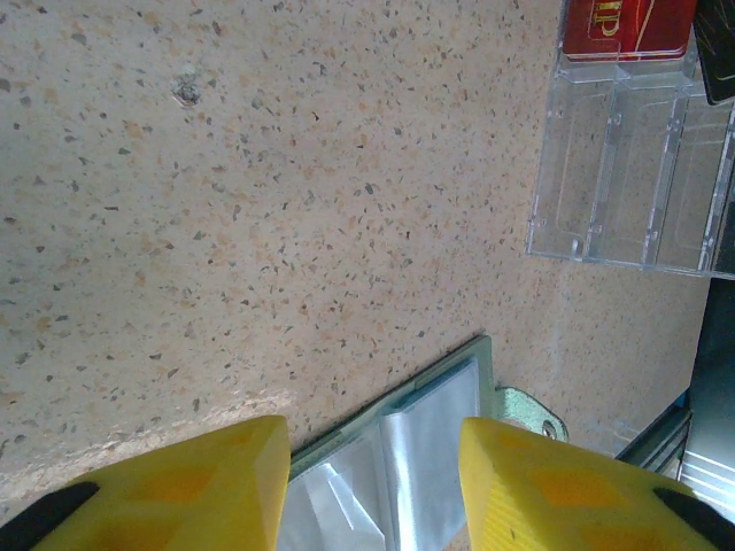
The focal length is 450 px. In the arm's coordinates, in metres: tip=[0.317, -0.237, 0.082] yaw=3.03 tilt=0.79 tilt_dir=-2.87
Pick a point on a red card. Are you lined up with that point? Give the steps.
Red card: pixel (624, 29)
Spot straight below the gripper: (225, 347)
Gap right in the picture ≈ 0.204 m
Gap up in the picture ≈ 0.129 m
Picture right, in the arm's axes = (cos(yaw), sin(yaw)) = (cos(3.03), sin(3.03)) = (-0.994, 0.111)
Picture up, in the arm's axes = (-sin(yaw), cos(yaw)) = (-0.111, -0.994)
Move = gap right * picture right + gap up * picture up = 0.204 * (-0.994, 0.111) + 0.129 * (-0.111, -0.994) = (-0.217, -0.106) m
Goal = tip + move = (0.317, -0.237) + (-0.217, -0.106) = (0.100, -0.343) m
Distance to move = sqrt((-0.217)^2 + (-0.106)^2) = 0.242 m
Lined up (within 0.02 m)? 0.242 >= 0.02, so no
